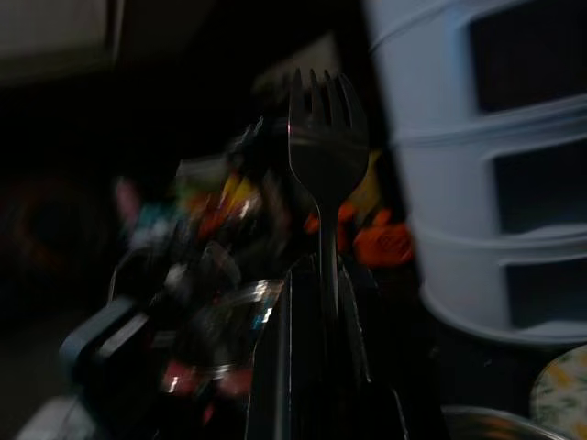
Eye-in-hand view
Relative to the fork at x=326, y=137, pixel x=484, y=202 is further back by 9.7 inches.
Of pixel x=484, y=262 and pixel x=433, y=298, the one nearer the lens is pixel x=484, y=262.
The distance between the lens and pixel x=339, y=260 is 3.9 inches.
